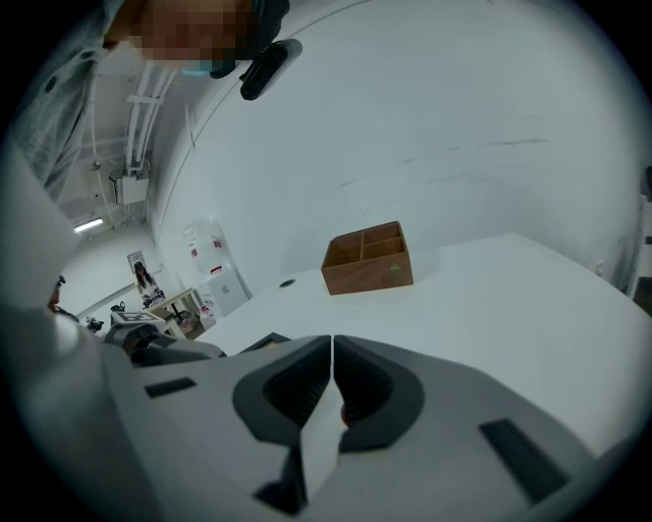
Q: Give the 3D distance separating point (257, 289) and point (260, 282). (in centimeters)
A: A straight line from point (257, 289) to point (260, 282) would be 9.6 cm long.
Q: I'd like the distance from the camera to point (235, 193). (in centimeters)
A: In camera coordinates, point (235, 193) has a depth of 95.5 cm.
Q: Estimate the true distance between point (235, 193) and point (222, 283). (in centimeters)
A: The straight-line distance between point (235, 193) and point (222, 283) is 74.9 cm.
Q: Quick one: depth of point (222, 283) in centimeters?
A: In this image, the depth of point (222, 283) is roughly 114.8 cm.
Q: What's the depth of point (343, 246) in this frame in centimeters?
A: From the lens, point (343, 246) is about 42.5 cm away.
Q: How far is point (222, 303) from point (373, 163) in centimeters?
A: Straight-line distance, point (222, 303) to point (373, 163): 143.7 cm.
Q: Compared with point (257, 289), is point (373, 163) closer to the camera? Answer yes or no.
A: yes
